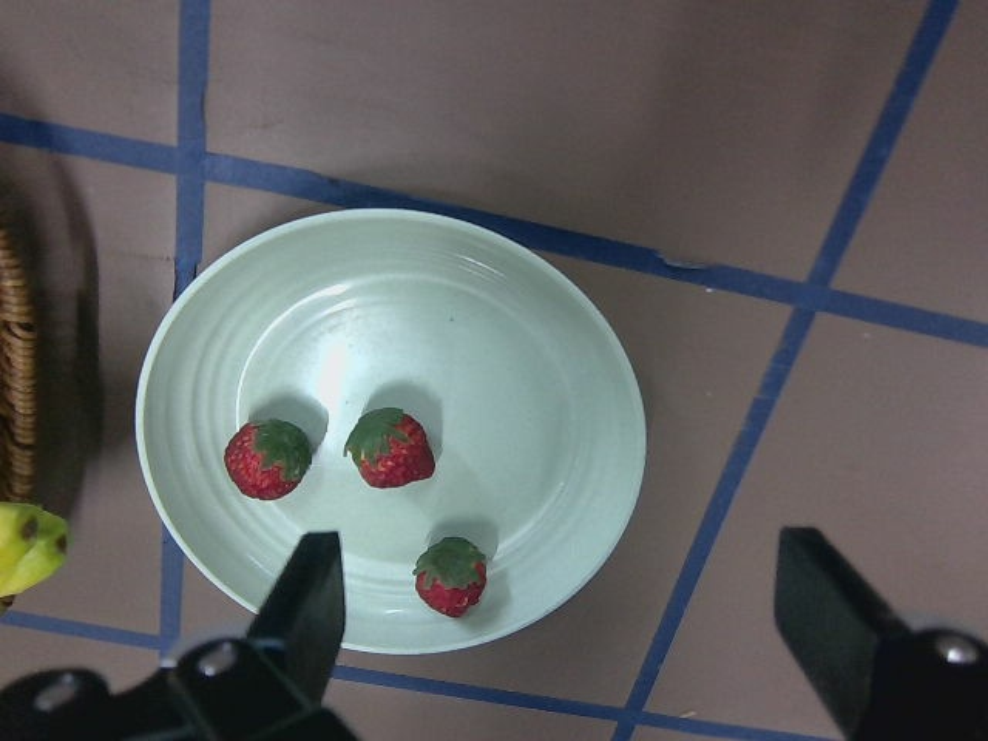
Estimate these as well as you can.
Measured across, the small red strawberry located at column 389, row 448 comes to 29mm.
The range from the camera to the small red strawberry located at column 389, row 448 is 275mm.
